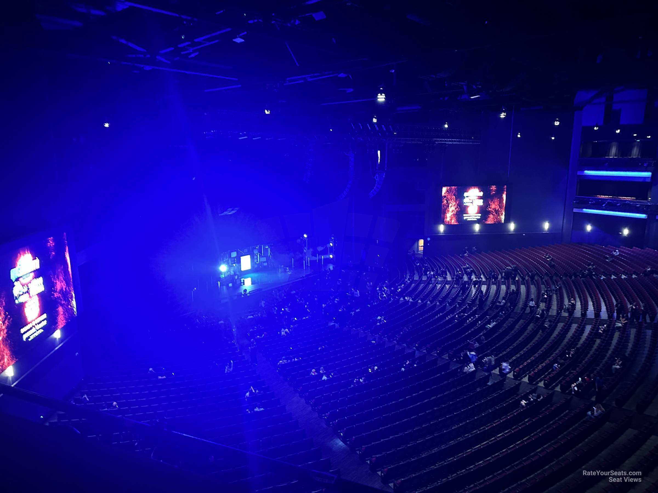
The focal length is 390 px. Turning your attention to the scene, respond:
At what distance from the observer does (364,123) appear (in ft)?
60.5

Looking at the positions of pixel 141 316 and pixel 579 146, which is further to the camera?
pixel 579 146

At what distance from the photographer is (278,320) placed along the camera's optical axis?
54.0ft

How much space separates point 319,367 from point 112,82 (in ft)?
32.4

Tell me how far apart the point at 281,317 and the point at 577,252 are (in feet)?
59.2

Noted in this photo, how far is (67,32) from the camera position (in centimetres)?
778

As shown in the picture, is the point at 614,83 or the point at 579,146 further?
the point at 579,146

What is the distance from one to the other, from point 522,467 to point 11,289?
34.0ft

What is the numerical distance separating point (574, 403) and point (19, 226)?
1303 centimetres

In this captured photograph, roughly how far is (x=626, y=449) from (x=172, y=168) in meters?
15.0

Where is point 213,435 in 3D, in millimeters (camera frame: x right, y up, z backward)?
(-2381, -3879, -8078)

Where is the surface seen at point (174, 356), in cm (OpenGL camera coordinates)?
(-520, -370, -1320)

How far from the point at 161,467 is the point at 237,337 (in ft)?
48.1

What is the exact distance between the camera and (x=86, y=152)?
11578 millimetres

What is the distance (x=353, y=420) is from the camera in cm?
891

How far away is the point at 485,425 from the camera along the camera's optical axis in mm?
8320

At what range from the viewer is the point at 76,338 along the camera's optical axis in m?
11.2

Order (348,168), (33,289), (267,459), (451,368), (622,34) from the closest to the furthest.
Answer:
(267,459) → (622,34) → (33,289) → (451,368) → (348,168)

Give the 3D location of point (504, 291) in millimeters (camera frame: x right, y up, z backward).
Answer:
(8427, -2184, -18922)

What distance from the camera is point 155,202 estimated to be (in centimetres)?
1431

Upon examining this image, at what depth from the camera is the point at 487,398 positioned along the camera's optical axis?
9391 millimetres

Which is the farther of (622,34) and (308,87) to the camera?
(308,87)

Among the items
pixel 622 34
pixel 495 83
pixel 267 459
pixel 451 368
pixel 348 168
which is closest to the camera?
pixel 267 459
